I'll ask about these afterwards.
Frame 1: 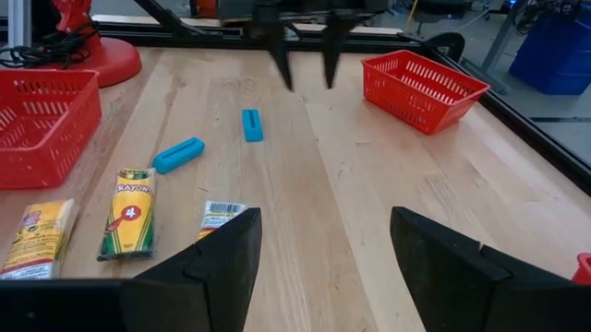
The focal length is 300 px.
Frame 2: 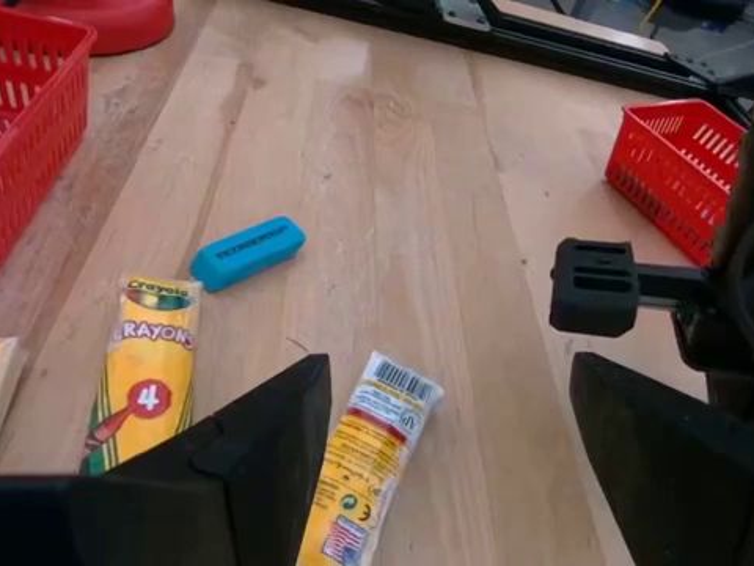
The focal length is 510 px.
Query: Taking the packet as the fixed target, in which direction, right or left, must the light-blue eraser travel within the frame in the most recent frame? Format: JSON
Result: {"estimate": "right"}
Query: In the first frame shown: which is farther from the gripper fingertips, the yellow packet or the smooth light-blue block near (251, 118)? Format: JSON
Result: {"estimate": "smooth light-blue block"}
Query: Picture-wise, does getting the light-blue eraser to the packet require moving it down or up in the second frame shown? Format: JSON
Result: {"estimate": "down"}
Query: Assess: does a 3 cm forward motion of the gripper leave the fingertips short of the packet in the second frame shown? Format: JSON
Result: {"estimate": true}
